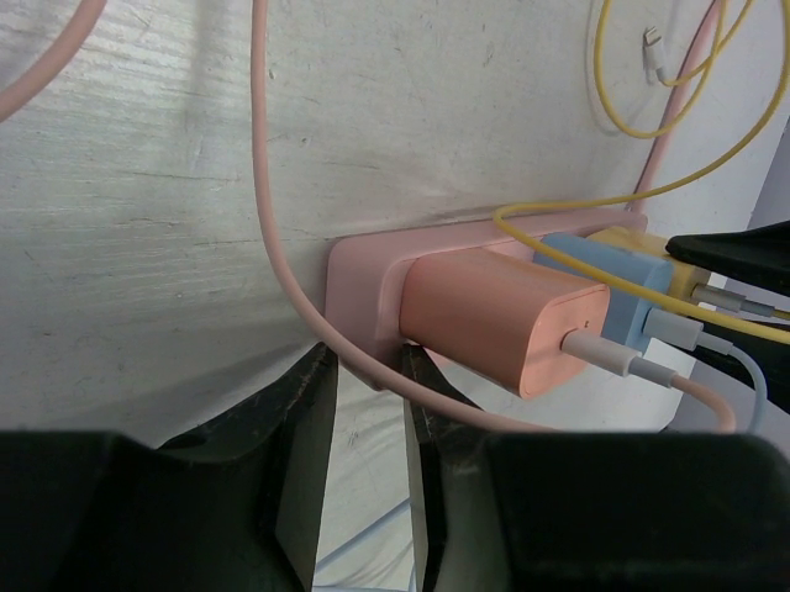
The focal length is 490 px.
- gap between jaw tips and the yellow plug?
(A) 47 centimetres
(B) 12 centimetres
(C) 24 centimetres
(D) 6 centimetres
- B
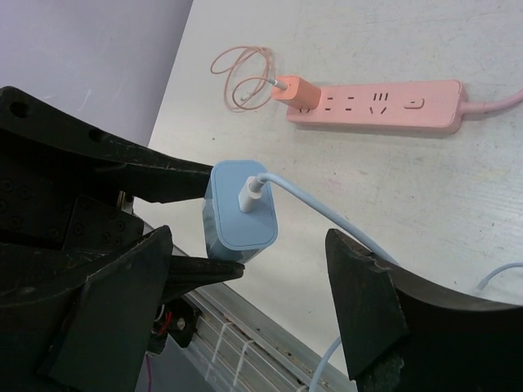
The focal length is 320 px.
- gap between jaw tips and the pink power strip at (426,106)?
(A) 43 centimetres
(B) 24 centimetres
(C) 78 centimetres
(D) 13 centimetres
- B
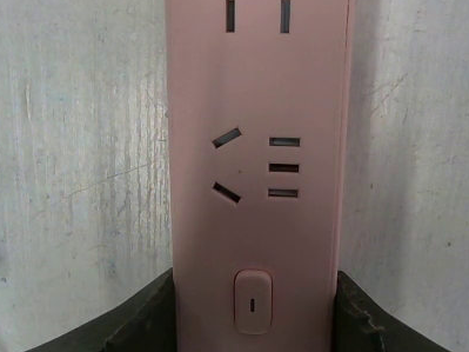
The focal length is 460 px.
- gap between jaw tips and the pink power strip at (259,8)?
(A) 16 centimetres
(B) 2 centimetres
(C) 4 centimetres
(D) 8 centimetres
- D
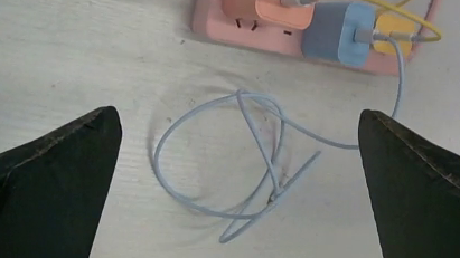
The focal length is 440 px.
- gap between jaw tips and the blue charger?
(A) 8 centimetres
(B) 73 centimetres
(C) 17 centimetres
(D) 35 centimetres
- C
